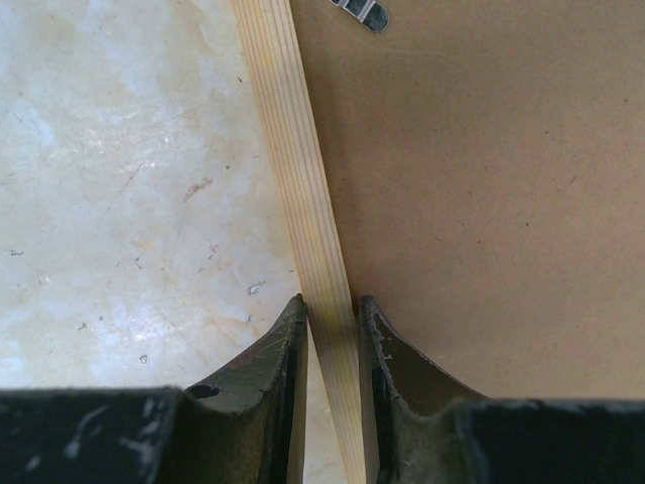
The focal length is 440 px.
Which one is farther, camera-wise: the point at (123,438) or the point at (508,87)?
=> point at (508,87)
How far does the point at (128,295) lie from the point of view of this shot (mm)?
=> 150
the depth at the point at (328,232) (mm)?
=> 136
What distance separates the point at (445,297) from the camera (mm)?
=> 152
